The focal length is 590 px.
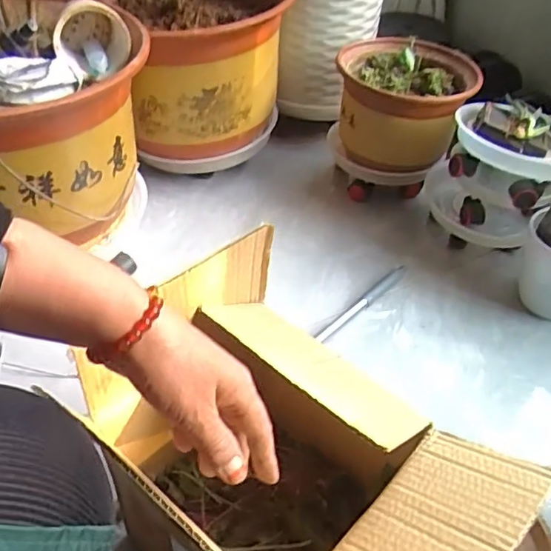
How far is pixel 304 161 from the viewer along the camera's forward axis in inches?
52.27

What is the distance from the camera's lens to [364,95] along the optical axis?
1109 millimetres

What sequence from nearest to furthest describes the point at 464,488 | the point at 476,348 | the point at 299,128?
the point at 464,488 → the point at 476,348 → the point at 299,128

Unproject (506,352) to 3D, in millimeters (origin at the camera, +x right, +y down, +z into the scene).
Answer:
(376, 126, 959)

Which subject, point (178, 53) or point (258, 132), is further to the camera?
point (258, 132)

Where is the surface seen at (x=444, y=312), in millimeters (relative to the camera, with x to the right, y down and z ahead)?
(289, 64, 1009)

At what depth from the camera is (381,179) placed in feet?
3.991

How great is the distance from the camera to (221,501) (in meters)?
0.683

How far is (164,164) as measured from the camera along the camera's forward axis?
1208 mm

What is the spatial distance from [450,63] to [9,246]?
3.774 feet

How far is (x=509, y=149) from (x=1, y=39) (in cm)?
79.2

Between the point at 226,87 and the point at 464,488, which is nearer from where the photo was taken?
the point at 464,488

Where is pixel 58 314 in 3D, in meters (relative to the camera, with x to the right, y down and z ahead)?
(-0.118, 0.021, 0.320)

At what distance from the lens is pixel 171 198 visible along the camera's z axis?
1212 millimetres

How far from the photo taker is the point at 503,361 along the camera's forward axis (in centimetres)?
94.7

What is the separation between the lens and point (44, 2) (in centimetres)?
97.3

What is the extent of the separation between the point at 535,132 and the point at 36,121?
0.808 meters

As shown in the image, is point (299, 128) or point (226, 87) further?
point (299, 128)

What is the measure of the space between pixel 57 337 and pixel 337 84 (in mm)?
1141

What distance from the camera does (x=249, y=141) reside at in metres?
1.185

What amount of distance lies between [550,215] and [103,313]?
2.723 ft

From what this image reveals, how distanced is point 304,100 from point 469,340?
69.7 centimetres

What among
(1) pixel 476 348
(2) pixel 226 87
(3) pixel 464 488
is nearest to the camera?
(3) pixel 464 488
